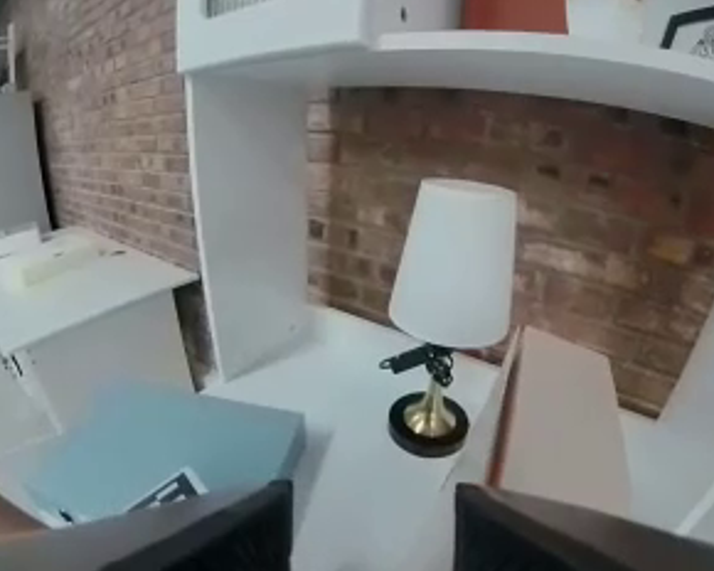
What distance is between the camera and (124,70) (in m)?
1.121

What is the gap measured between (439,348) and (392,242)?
0.287 m

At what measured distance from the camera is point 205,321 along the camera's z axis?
1.247 meters

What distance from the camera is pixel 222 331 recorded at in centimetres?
62.8

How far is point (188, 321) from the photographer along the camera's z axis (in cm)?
131.9

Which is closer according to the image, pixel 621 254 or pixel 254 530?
pixel 254 530

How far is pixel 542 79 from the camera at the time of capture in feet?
1.101

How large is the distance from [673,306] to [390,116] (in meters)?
0.572

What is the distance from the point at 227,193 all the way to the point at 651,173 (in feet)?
2.080

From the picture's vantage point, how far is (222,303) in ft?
2.013

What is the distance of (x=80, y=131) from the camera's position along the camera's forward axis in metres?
1.488

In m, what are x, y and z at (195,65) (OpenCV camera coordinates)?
(-0.207, -0.282, 0.422)

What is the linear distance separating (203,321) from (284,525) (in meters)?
1.272

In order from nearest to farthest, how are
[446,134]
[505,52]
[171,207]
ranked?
1. [505,52]
2. [446,134]
3. [171,207]

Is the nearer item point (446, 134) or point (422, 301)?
point (422, 301)

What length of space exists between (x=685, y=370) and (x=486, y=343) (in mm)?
314

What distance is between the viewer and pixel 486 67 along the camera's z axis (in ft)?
1.077

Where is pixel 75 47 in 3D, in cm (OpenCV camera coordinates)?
(-129.4, -109.7, 133.2)

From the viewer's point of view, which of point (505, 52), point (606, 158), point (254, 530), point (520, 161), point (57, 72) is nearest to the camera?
point (254, 530)

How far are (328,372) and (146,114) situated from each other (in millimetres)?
1063

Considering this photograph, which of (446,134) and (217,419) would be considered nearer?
(217,419)

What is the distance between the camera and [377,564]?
1.196 feet

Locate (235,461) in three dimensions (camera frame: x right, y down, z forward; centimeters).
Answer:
(-15.4, 21.9, 42.8)
